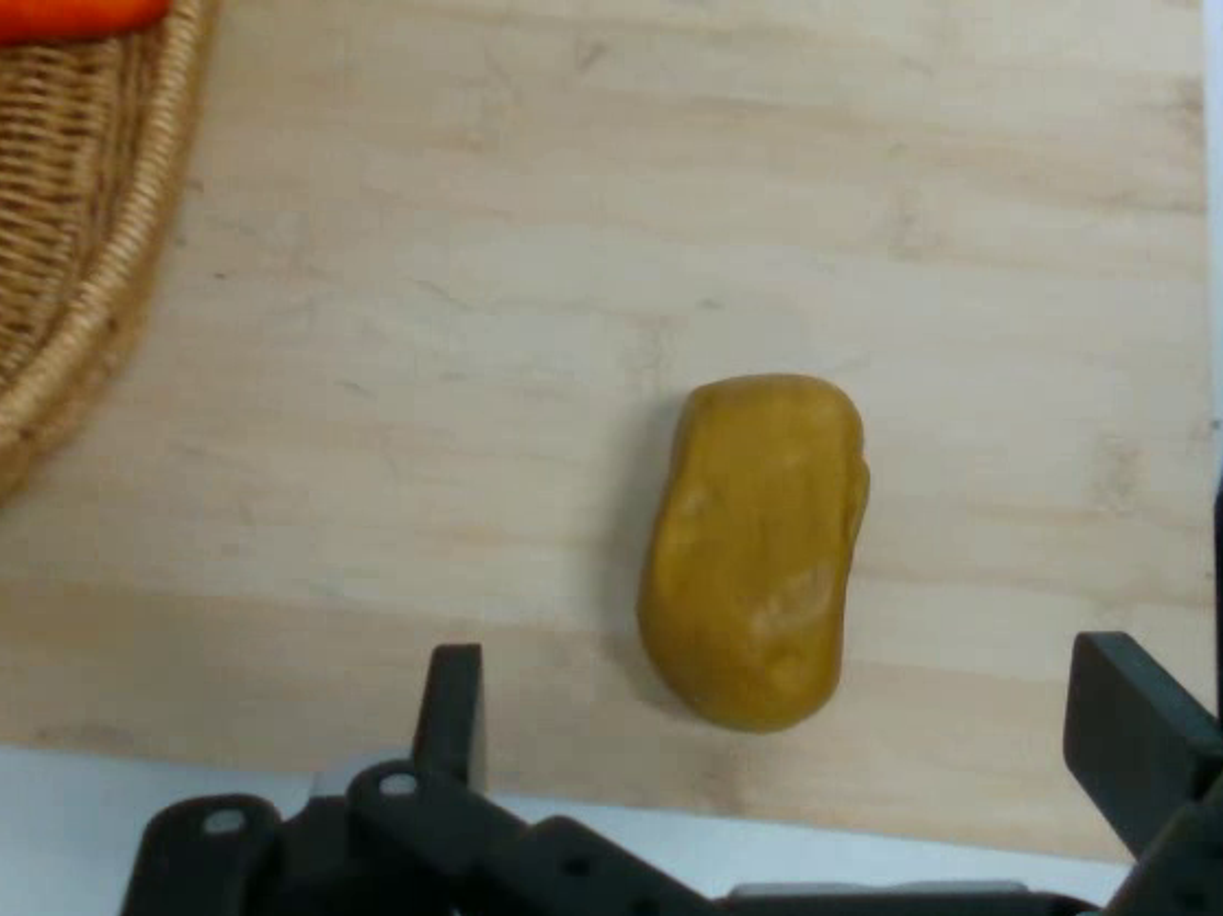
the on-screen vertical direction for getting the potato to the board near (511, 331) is up
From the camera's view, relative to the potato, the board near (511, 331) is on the left.
